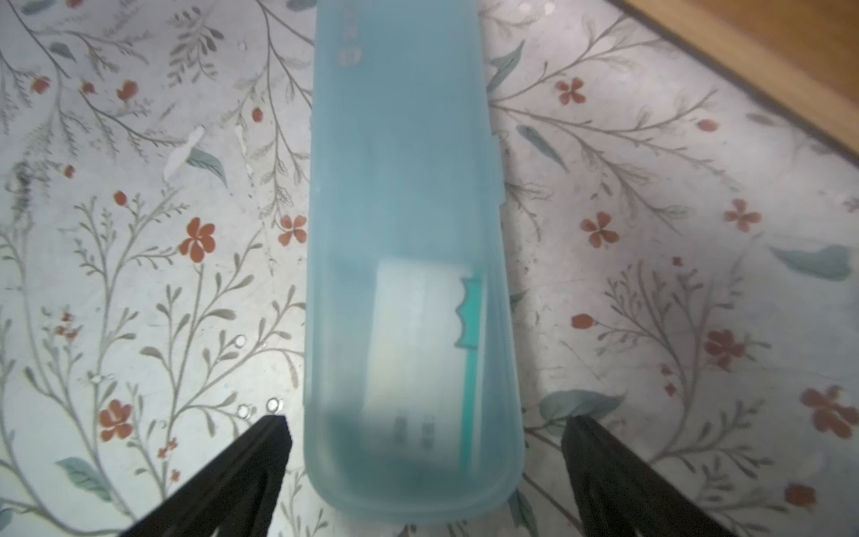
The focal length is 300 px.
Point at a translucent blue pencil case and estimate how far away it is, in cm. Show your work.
Pixel: (407, 271)
Opposite edges: (308, 261), (503, 261)
Span in pixels = 503 − 308 = 195 px
True span ≈ 8.6 cm
Distance from the camera = focal length × true span ÷ span in pixels = 300 × 8.6 ÷ 195 = 13.2 cm
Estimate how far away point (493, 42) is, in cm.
15.1
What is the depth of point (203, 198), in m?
0.148
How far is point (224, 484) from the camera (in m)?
0.070
